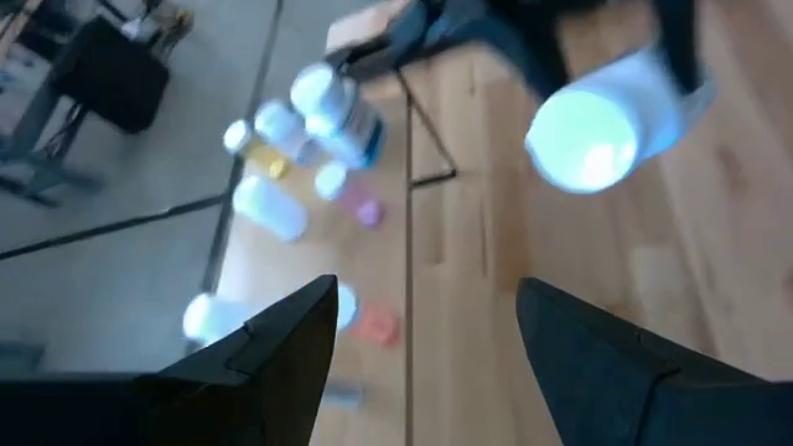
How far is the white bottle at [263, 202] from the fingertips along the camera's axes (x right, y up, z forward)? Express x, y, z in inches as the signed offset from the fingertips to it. (-4.7, 1.5, 8.3)
